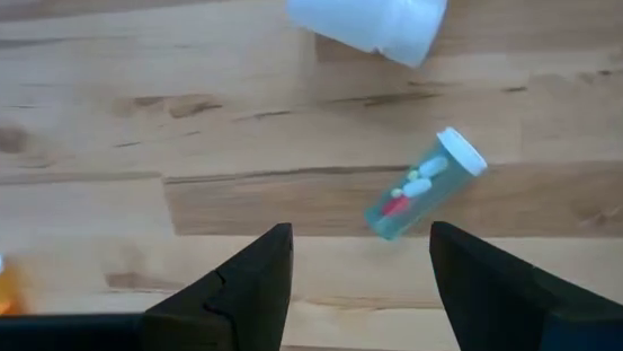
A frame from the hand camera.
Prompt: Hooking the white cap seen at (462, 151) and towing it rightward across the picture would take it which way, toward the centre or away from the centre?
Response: away from the centre

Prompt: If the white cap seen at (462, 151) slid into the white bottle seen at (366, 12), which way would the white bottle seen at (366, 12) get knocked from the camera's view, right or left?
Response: left

